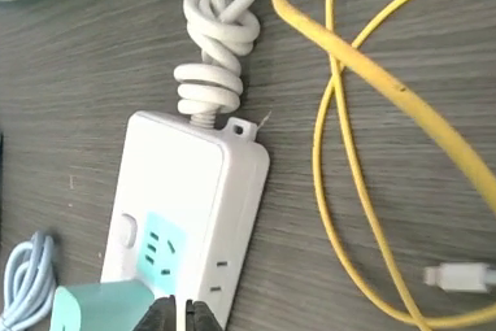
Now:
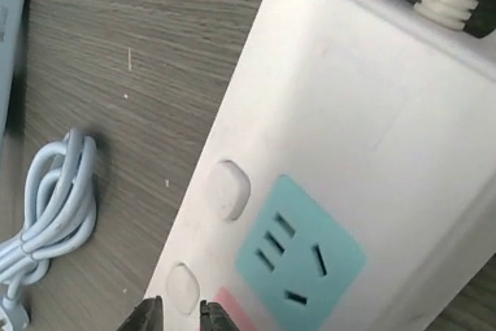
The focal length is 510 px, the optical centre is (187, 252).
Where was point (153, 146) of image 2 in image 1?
[89, 233]
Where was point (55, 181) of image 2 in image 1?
[25, 269]
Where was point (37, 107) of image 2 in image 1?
[10, 223]
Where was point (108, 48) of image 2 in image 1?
[57, 177]
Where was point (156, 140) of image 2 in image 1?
[91, 229]
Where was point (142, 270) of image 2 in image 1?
hidden
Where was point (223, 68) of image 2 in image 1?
hidden
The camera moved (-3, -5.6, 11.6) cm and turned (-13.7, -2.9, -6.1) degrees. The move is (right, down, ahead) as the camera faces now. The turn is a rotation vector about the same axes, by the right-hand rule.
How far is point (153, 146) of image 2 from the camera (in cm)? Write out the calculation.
Same point in image 1: (89, 233)
Lens distortion: small
With the camera's turn undone = (89, 233) rotated by (13.7, 2.9, 6.1) degrees = (121, 99)
Disparity in y = 99 - 146 = -47 px
Pixels from centre = 99 - 252 = -153 px
Depth = (focal length * move down - pixels from centre * move ahead) / disparity = (510 * (-5.6) - (-153) * 11.6) / (-47) = (-2856 - (-1774.8)) / (-47) = -1081.2 / (-47) = 23.0 cm
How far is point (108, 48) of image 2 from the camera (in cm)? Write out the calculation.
Same point in image 1: (57, 177)
Lens distortion: small
With the camera's turn undone = (57, 177) rotated by (13.7, 2.9, 6.1) degrees = (92, 34)
Disparity in x = 92 - 108 = -16 px
Pixels from centre = 92 - 187 = -95 px
Depth = (focal length * move right - pixels from centre * move ahead) / disparity = (510 * (-3) - (-95) * 11.6) / (-16) = (-1530 - (-1102)) / (-16) = -428 / (-16) = 26.8 cm
